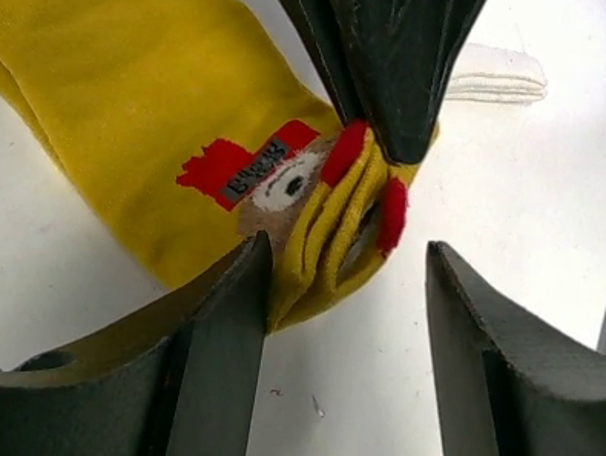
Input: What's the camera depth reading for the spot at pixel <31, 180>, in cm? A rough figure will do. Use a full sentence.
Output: The depth at the spot at pixel <31, 180> is 16 cm.
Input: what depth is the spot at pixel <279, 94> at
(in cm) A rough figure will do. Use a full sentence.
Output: Measured from the camera, the spot at pixel <279, 94> is 20 cm away.
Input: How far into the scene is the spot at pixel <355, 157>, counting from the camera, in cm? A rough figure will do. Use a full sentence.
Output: Looking through the camera, the spot at pixel <355, 157> is about 15 cm away.
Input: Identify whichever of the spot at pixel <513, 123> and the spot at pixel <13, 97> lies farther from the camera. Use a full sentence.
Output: Given the spot at pixel <513, 123> and the spot at pixel <13, 97>, the farther one from the lens is the spot at pixel <513, 123>.
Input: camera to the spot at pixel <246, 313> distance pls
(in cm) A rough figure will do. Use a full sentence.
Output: The picture puts the spot at pixel <246, 313> at a depth of 12 cm.
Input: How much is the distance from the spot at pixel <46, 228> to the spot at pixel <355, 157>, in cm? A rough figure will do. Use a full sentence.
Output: A straight line from the spot at pixel <46, 228> to the spot at pixel <355, 157> would be 8 cm long.
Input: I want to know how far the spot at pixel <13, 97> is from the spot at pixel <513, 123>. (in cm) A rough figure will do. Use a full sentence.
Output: The distance from the spot at pixel <13, 97> to the spot at pixel <513, 123> is 20 cm.
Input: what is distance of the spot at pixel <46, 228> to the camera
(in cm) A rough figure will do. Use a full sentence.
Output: The spot at pixel <46, 228> is at a depth of 16 cm.
